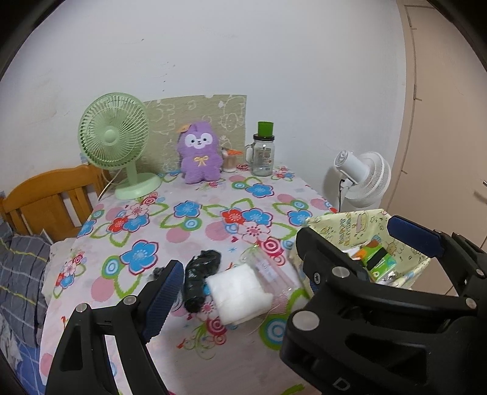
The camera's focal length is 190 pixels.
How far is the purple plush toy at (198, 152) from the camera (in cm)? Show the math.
Actual size ≈ 12.5 cm
Edges: (180, 156), (218, 149)
Size in pixels = √((218 − 180)² + (156 − 149)²) = 39 px
Distance from the camera = focal length × actual size / size in pixels = 190 × 12.5 / 39 = 60.9 cm
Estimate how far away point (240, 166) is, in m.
0.721
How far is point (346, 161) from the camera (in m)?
0.692
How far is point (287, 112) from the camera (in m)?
0.675
